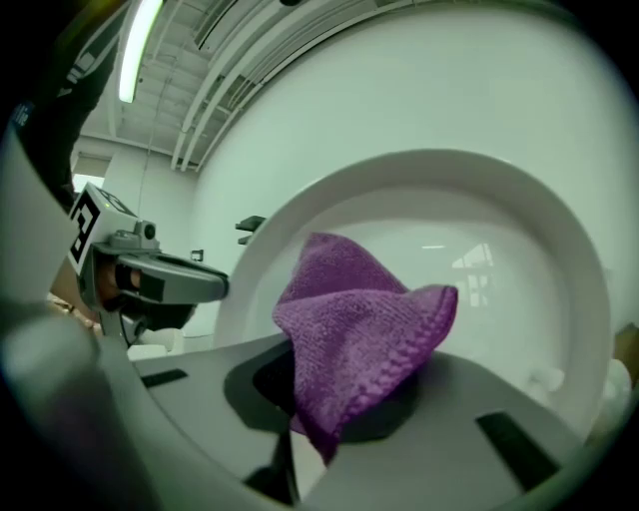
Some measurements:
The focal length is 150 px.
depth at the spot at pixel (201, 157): 68.1 in
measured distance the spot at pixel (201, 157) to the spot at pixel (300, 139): 94.7 in
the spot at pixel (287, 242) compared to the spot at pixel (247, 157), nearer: the spot at pixel (287, 242)
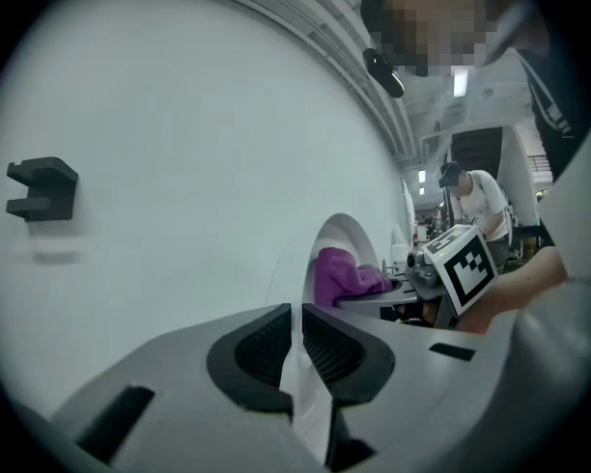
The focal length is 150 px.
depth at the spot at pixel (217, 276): 13.0 in
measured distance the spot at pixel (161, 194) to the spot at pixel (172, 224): 2.8 in
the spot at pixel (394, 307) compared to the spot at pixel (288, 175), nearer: the spot at pixel (394, 307)
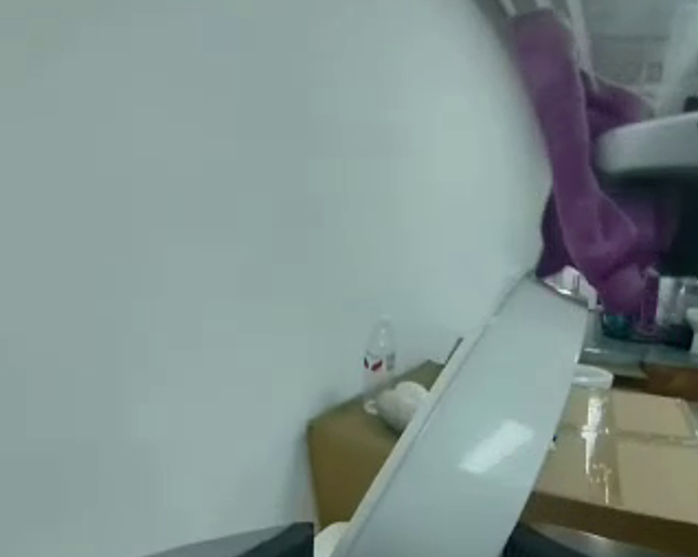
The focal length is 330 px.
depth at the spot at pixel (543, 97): 5.3 in
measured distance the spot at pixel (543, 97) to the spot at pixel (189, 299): 20.5 in
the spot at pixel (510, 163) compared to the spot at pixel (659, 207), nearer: the spot at pixel (659, 207)
